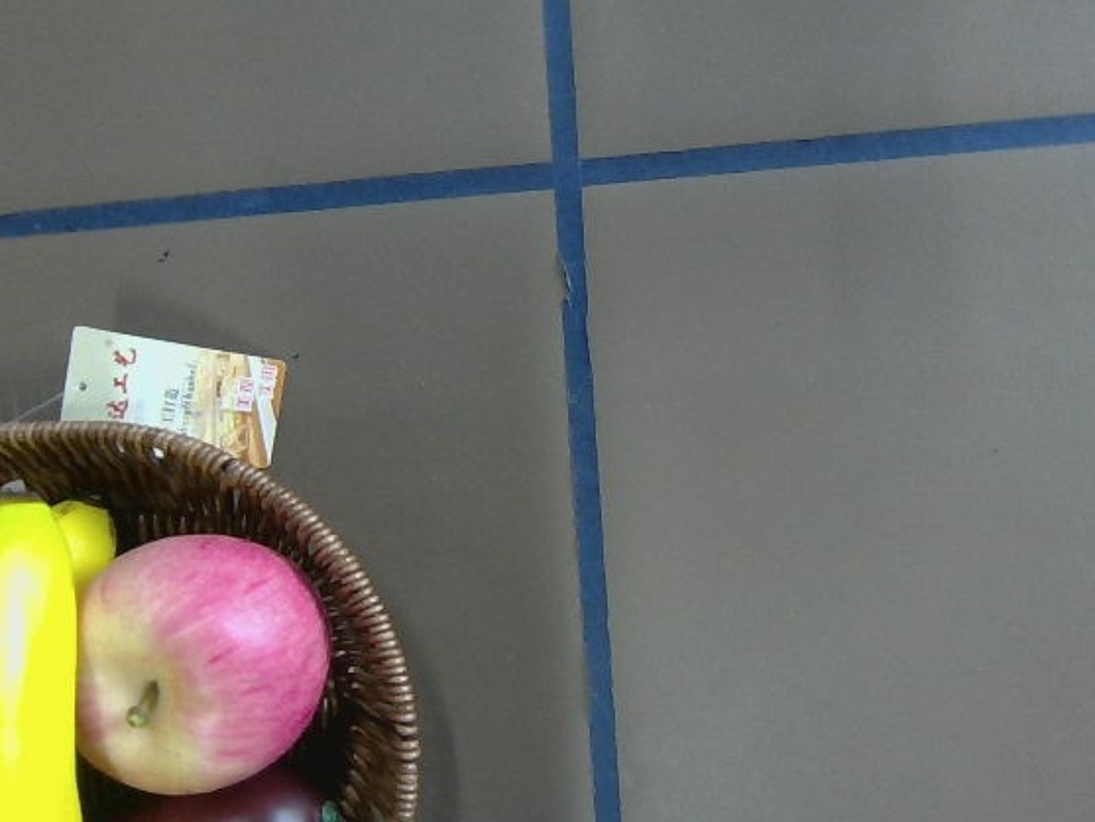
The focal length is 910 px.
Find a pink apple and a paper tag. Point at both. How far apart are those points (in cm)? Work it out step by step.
Pink apple: pixel (203, 630), depth ≈ 27.3 cm
Paper tag: pixel (207, 394), depth ≈ 34.0 cm
Difference in the image plane ≈ 8.1 cm
Depth difference = 34.0 − 27.3 = 6.7 cm
Straight-line distance = √(difference in the image plane² + depth difference²) = √(8.1² + 6.7²) = 10.5 cm
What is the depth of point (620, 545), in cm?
34.5
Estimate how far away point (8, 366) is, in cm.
36.2
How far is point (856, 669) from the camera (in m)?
0.340
